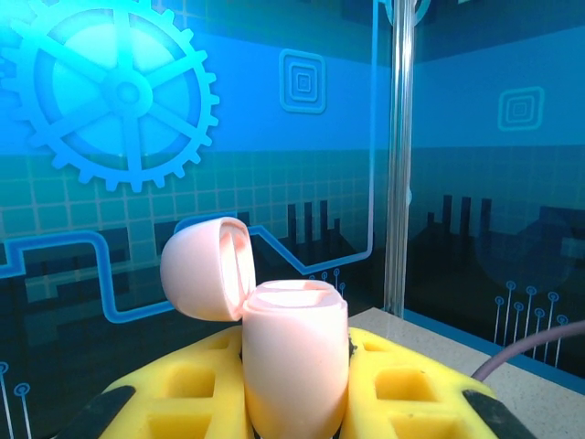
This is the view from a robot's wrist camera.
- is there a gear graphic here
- yes
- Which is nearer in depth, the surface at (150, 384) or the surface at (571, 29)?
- the surface at (150, 384)
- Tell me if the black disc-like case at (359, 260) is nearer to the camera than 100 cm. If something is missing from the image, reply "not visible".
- not visible
